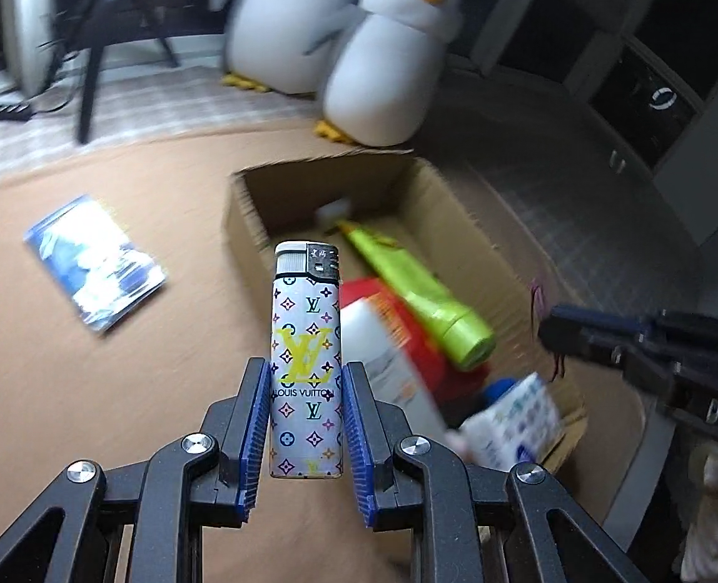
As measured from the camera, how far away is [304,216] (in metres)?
0.300

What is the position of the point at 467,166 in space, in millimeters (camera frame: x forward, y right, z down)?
(481, 148, -163)

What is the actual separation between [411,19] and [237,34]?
0.208 m

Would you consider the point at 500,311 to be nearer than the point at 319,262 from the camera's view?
No

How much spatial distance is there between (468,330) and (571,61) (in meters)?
1.437

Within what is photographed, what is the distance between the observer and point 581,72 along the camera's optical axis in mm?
1129

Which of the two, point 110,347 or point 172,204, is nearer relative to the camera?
point 110,347

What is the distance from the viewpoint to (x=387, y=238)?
30.1 cm

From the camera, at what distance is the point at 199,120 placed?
1.137 feet

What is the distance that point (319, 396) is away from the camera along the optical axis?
0.113 meters

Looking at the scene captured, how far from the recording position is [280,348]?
119 mm

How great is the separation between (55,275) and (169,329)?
92 mm

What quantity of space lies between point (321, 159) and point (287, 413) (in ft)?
0.672

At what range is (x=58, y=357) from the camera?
0.182m

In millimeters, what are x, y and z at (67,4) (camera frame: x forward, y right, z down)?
(228, -294, -302)

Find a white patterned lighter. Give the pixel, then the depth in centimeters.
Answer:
(306, 318), 12.3 centimeters

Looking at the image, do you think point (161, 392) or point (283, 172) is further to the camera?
point (283, 172)

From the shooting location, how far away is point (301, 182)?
27.1 cm
